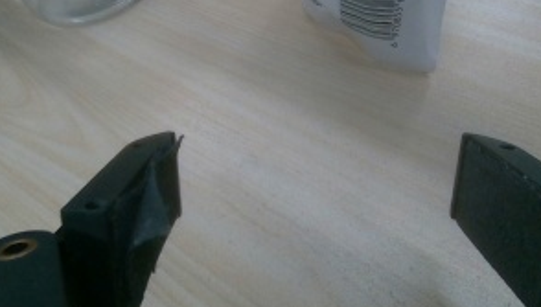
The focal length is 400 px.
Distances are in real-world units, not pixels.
Calculate the distance from pixel (67, 118) to pixel (471, 227). Reply in plain English.
It comes to 17.1 centimetres.
Calculate the distance from pixel (56, 280) to pixel (249, 146). Reply in plain English.
It comes to 10.7 centimetres.
Calculate the distance from pixel (212, 284) to pixel (116, 221). Reply in plain English.
It comes to 7.5 centimetres.
From this vantage point, how far off is pixel (271, 4)? Reply in plain English.
Roughly 20.3 centimetres from the viewpoint.
